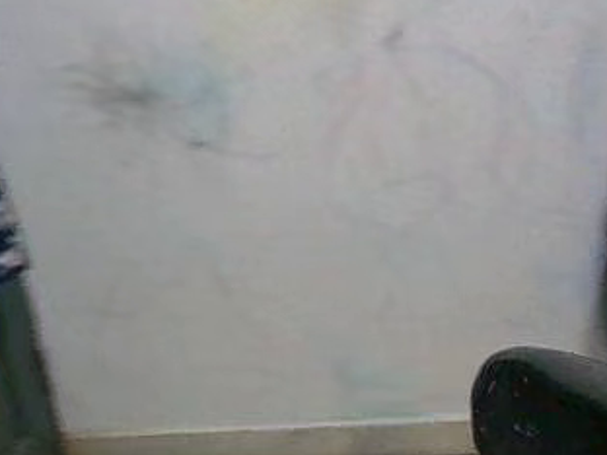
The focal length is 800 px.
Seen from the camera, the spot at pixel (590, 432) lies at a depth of 3.3 in.
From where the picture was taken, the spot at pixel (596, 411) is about 3.3 in away.
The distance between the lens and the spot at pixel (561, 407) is 3.5 in.
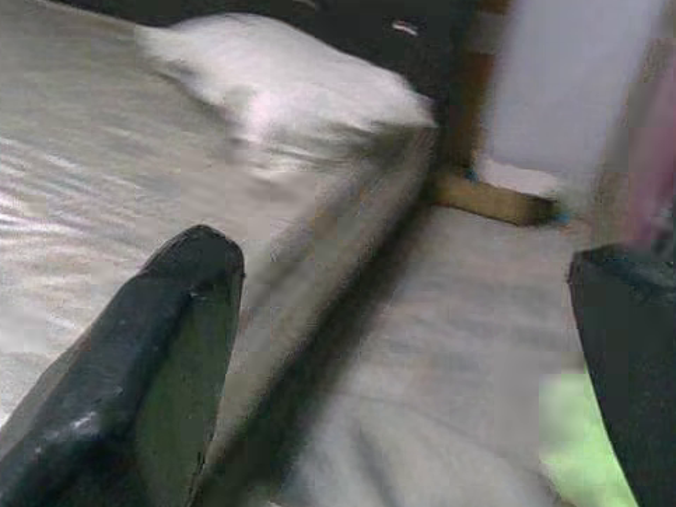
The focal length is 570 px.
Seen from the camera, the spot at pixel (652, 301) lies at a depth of 2.9 in.
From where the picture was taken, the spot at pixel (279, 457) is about 37.4 in away.
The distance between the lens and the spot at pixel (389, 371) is 43.8 in.
